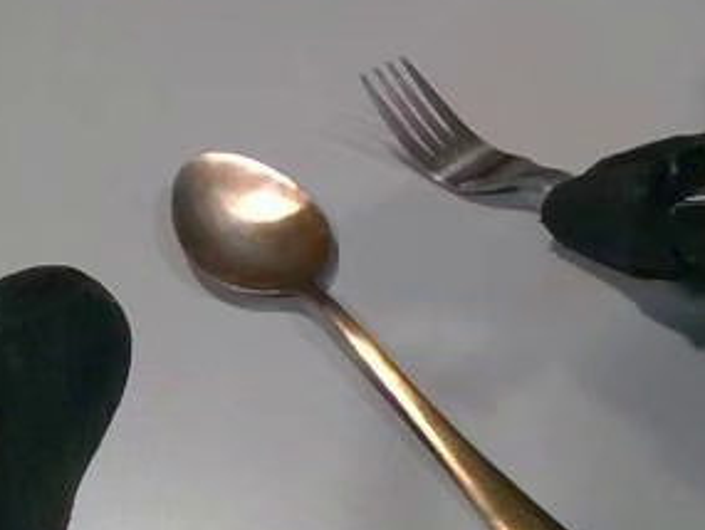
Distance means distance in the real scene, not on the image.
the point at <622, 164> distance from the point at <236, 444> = 4.7 in
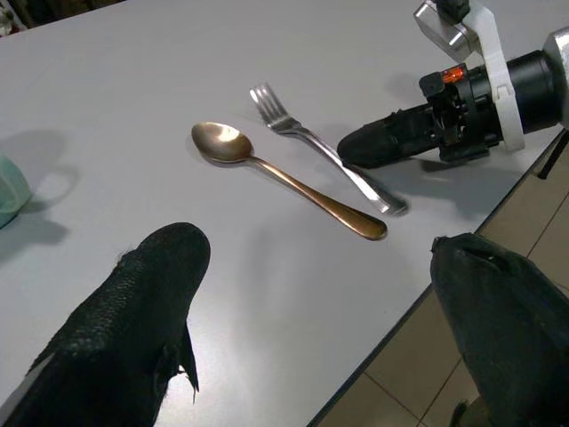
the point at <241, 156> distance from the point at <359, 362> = 7.3 in
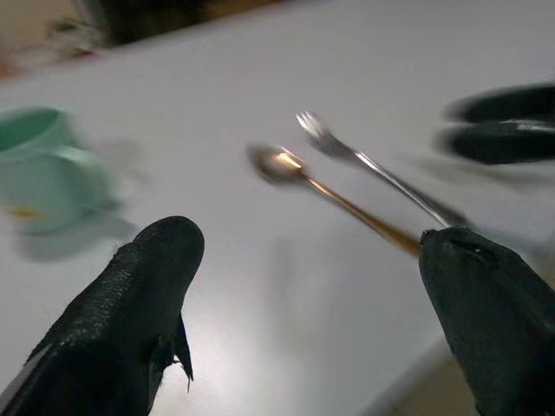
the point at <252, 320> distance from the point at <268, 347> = 0.8 in
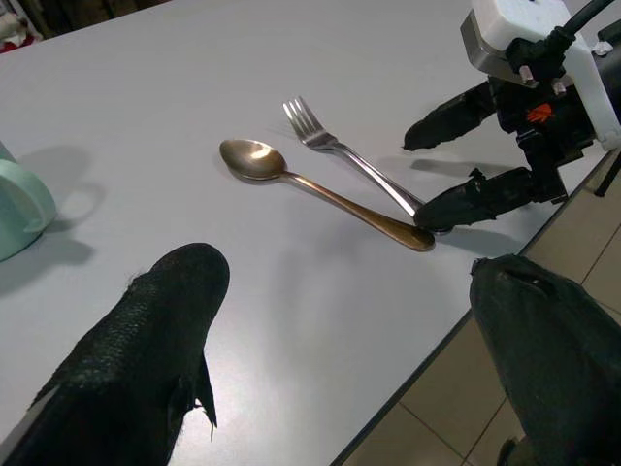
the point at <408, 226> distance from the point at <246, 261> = 4.4 in
